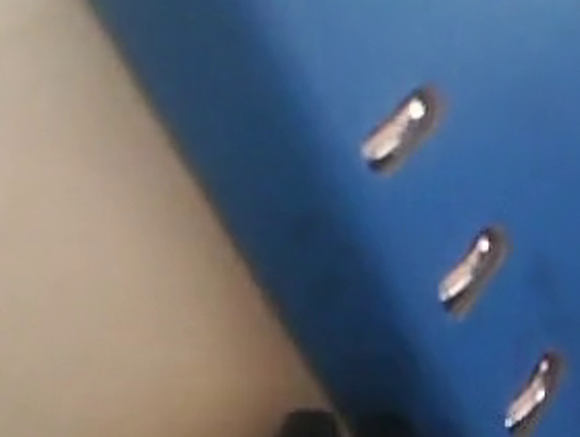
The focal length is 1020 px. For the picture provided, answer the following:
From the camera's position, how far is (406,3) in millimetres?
113

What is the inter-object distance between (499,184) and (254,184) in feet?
0.097

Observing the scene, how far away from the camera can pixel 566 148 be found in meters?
0.129

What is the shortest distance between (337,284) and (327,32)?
2.8 cm

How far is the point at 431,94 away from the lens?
0.114m

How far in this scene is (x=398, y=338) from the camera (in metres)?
0.113

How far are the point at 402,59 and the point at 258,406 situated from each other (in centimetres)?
4.4

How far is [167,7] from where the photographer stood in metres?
0.107

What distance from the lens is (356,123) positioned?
10.8 cm

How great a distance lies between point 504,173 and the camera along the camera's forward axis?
0.121m

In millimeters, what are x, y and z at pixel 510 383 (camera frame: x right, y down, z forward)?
(26, 20, 120)

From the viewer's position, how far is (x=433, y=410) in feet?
0.380

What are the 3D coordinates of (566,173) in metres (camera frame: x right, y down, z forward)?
(0.035, -0.006, 0.128)

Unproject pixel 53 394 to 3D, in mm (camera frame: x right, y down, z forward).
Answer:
(-24, 18, 108)

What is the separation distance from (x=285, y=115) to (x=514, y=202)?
3.3cm

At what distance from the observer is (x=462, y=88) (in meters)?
0.117

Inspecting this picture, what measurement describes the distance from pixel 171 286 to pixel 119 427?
1.6 centimetres

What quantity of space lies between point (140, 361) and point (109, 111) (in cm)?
2.7
